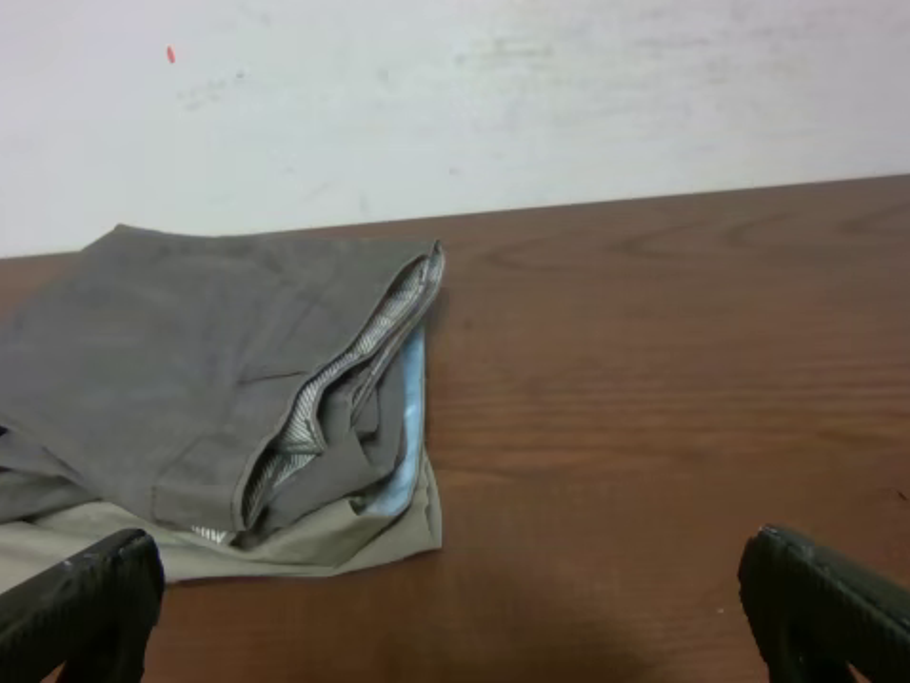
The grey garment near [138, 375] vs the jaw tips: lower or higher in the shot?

Higher.

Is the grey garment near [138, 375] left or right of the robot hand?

Left.

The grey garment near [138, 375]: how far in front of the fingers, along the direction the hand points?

Around 196 mm.

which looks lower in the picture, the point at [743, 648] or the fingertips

The point at [743, 648].

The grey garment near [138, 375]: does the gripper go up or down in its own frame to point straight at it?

Down.

